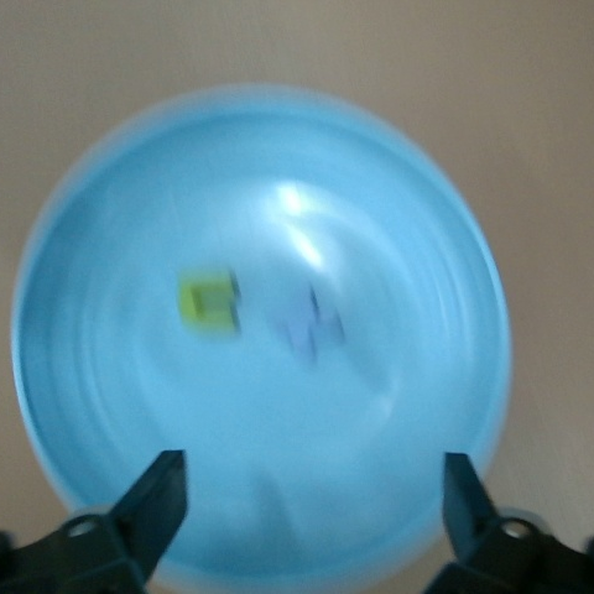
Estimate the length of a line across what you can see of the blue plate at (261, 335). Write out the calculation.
Actual span ~ 19.8 cm
Opposite edges: (12, 341), (509, 341)
Span in the image = 509 - 12 = 497 px
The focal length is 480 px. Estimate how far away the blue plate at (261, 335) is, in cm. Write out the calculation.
Depth = focal length * actual span / span in the image = 480 * 19.8 / 497 = 19.1 cm
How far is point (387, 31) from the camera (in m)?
0.209
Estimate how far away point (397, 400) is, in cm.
20.5
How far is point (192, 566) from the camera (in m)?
0.197
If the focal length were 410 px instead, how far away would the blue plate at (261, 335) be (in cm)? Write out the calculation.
Depth = focal length * actual span / span in the image = 410 * 19.8 / 497 = 16.3 cm
